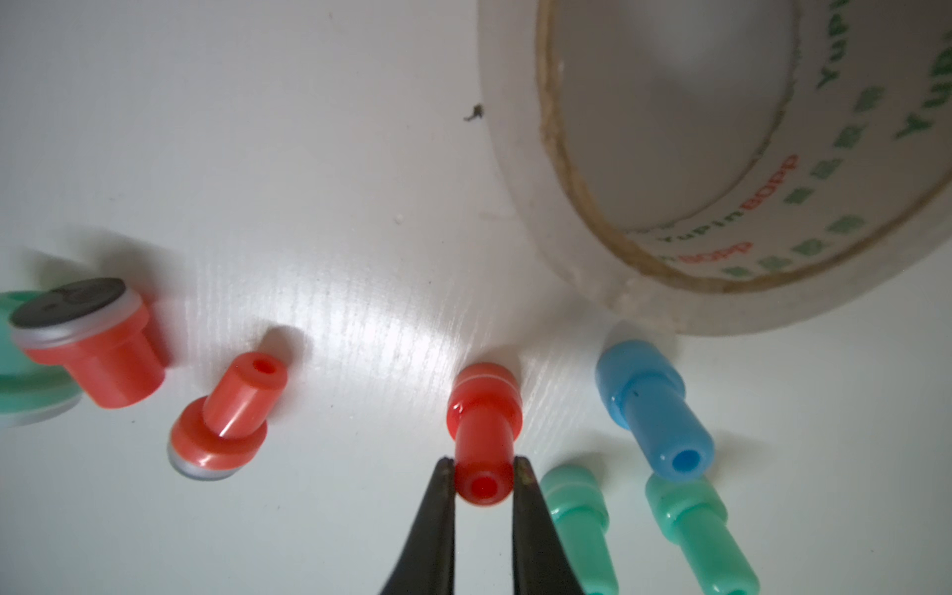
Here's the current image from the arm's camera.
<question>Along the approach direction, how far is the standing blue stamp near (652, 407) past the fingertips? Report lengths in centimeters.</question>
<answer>1.4</answer>
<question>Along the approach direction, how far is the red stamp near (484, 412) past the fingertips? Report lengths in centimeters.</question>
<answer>1.3</answer>
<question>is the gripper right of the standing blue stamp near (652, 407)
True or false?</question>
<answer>false</answer>
